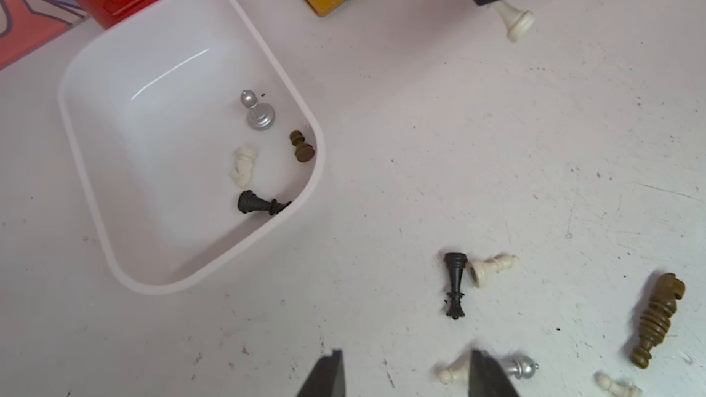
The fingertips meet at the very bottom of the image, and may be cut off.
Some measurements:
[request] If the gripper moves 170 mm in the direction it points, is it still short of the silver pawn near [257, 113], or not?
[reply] yes
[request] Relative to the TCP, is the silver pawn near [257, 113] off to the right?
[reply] no
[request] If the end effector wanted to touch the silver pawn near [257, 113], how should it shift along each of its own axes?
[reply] 131 mm to the left, then 57 mm down, then 285 mm forward
